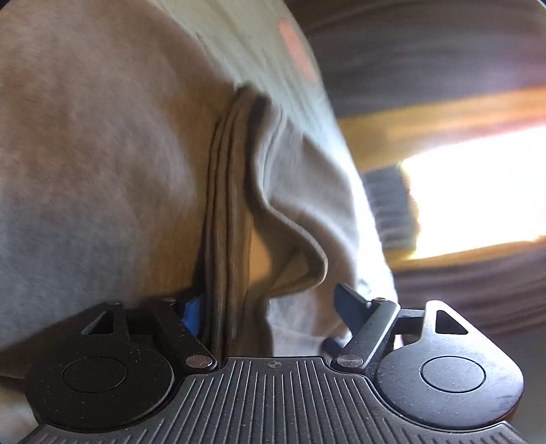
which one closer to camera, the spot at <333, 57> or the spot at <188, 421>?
The spot at <188, 421>.
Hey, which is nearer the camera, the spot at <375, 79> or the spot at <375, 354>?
The spot at <375, 354>.
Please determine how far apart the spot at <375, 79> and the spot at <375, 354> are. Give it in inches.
46.8 in.
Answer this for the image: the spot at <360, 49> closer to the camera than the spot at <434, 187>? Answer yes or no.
Yes.
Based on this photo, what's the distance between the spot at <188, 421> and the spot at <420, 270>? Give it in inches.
62.2 in.
